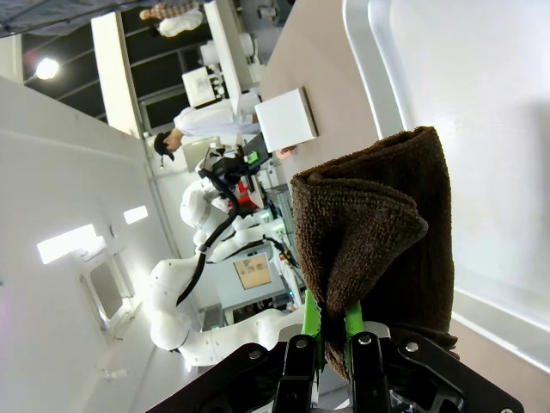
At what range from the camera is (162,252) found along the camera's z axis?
496.9 cm

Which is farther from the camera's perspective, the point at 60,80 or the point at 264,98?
the point at 60,80

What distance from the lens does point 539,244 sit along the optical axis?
0.168 meters

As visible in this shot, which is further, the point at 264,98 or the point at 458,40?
the point at 264,98

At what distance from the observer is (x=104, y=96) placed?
198.86 inches

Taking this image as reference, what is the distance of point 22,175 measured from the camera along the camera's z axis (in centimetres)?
190.1

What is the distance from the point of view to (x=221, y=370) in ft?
0.284

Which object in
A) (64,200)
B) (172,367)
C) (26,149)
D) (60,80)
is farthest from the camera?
(60,80)

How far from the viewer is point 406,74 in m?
0.271

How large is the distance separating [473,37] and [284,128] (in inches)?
18.65

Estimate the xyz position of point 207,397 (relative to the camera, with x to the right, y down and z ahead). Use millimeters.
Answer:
(-18, 51, 77)

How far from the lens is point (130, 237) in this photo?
3836 mm

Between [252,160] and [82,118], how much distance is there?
11.320ft

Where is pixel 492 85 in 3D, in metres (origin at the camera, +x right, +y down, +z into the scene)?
(0.161, -0.094, 0.173)

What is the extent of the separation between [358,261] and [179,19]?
5.569 m

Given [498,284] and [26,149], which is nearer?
[498,284]

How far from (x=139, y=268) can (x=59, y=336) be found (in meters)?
2.027

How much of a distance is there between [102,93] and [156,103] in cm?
117.4

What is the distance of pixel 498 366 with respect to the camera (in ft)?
0.761

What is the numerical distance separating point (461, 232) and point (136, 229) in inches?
174.53

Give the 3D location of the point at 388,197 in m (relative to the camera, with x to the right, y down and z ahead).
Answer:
(0.043, -0.007, 0.110)

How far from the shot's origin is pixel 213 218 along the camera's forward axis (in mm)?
970

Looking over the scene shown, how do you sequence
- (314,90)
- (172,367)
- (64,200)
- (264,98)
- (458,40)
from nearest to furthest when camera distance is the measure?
1. (458,40)
2. (314,90)
3. (264,98)
4. (64,200)
5. (172,367)
